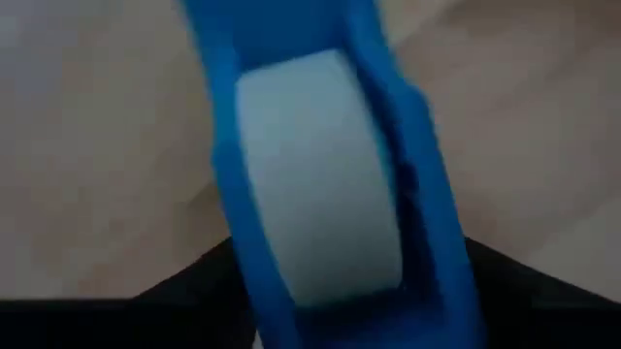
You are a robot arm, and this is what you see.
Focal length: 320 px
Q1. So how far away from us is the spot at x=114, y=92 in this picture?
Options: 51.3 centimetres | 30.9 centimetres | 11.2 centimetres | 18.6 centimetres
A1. 11.2 centimetres

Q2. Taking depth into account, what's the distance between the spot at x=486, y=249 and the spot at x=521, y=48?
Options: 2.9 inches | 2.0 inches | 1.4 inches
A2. 2.9 inches

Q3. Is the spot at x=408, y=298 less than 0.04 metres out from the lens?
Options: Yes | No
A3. No

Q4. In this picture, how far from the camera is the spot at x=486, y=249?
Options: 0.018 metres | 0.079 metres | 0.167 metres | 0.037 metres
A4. 0.079 metres

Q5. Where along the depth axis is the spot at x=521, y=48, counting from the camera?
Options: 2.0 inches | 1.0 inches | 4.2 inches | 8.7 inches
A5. 4.2 inches

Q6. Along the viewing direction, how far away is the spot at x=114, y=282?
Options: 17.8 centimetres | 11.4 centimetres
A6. 11.4 centimetres

